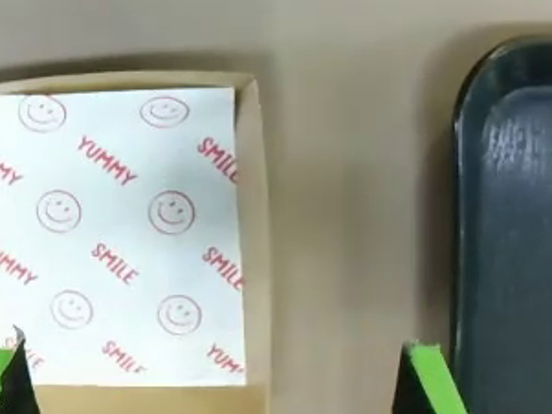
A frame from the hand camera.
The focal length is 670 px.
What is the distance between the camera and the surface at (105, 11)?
0.234 meters

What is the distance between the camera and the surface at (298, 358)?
0.271 meters

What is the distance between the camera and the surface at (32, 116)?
0.229 meters

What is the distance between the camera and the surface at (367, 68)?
0.243 meters

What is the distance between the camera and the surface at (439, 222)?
0.257 meters

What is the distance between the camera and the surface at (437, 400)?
0.114 meters

